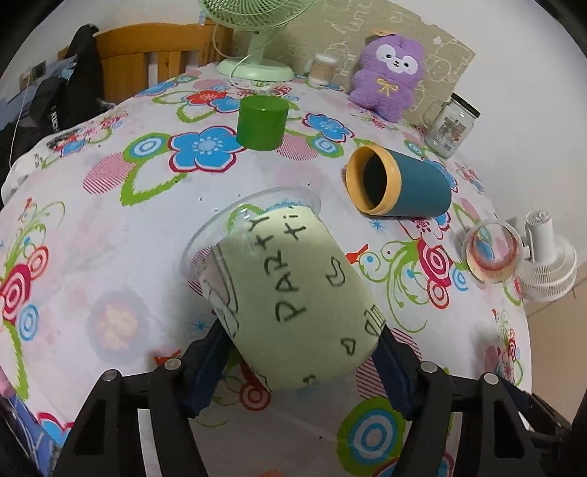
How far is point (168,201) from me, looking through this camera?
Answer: It's about 0.165 meters away.
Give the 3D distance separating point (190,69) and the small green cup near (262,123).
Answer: About 0.580 meters, straight-line.
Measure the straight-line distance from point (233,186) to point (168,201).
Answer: roughly 0.057 meters
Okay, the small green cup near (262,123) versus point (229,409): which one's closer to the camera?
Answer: Should be point (229,409).
